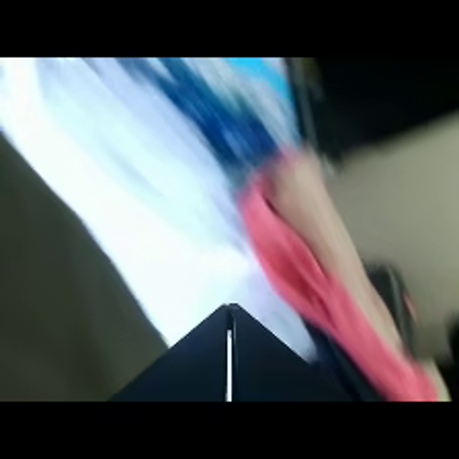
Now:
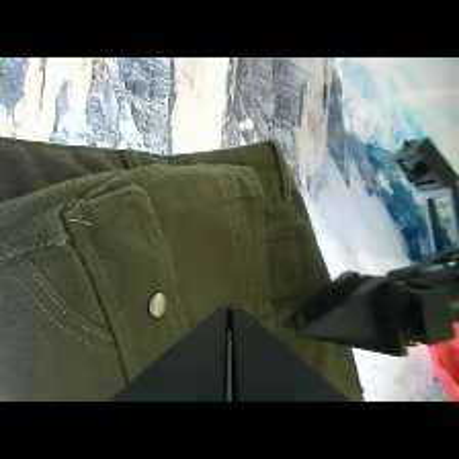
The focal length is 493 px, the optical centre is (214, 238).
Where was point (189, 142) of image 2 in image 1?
out of view
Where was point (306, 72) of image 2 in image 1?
out of view
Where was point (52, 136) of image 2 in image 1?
out of view
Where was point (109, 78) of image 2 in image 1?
out of view
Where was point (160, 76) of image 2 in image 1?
out of view
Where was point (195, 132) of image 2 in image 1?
out of view
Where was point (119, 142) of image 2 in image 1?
out of view
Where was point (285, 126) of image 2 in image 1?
out of view
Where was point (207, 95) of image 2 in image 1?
out of view
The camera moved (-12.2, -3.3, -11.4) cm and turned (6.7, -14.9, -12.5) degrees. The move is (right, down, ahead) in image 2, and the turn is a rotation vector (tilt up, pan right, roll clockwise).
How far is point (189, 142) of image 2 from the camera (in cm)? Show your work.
In image 1: out of view, so can't triangulate
Depth ≈ 43.4 cm
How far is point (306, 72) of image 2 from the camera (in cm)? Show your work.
In image 1: out of view, so can't triangulate
Depth ≈ 57.8 cm
